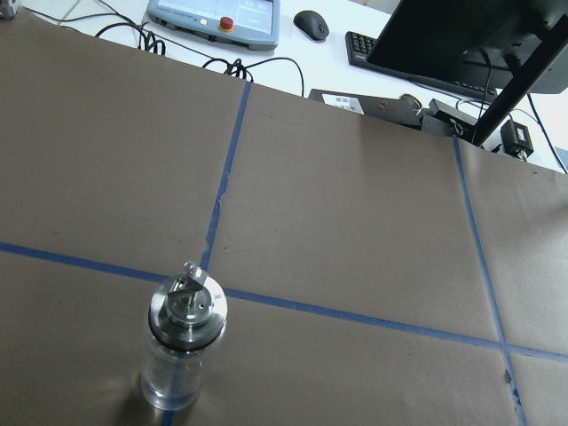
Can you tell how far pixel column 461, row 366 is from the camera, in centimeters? 50.2 centimetres.
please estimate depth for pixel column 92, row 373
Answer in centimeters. 38.3 centimetres.
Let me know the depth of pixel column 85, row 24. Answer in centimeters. 83.6 centimetres.
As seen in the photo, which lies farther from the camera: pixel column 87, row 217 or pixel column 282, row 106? Pixel column 282, row 106.
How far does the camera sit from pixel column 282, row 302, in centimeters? 48.3 centimetres.
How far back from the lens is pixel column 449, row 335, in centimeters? 52.3 centimetres.
